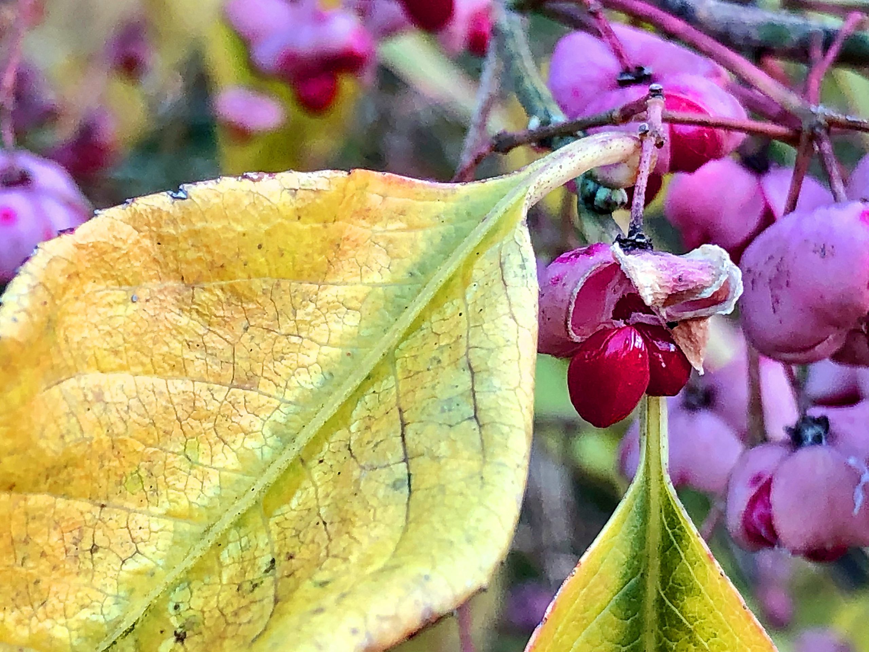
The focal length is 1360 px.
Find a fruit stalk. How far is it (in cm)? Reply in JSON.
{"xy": [646, 157], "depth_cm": 8.4}
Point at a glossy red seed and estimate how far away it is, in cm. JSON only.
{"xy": [608, 376], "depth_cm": 8.2}
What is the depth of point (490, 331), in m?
0.077
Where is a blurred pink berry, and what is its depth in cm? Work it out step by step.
Location: (666, 68)
Edges: (554, 50), (744, 136)
Size in the image = √((744 − 554)² + (136 − 50)²) = 209 px
Actual size ≈ 1.6 cm
Depth = focal length × actual size / size in the image = 1360 × 1.6 / 209 = 10.4 cm
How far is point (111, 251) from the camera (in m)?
0.080
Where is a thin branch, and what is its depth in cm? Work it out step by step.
Location: (635, 113)
Edges: (494, 137), (794, 129)
Size in the image = √((794 − 494)² + (137 − 129)²) = 300 px
Actual size ≈ 2.0 cm
Depth = focal length × actual size / size in the image = 1360 × 2.0 / 300 = 9.1 cm
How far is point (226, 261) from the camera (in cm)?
8.1
